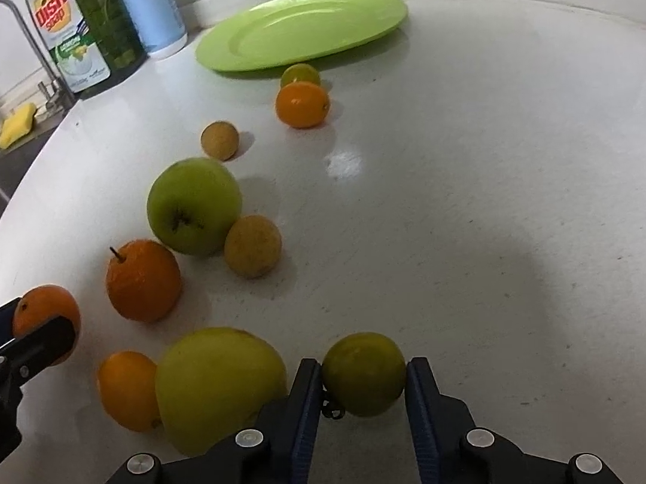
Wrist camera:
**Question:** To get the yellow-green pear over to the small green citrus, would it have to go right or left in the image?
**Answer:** right

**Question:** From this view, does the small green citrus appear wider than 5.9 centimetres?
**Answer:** no

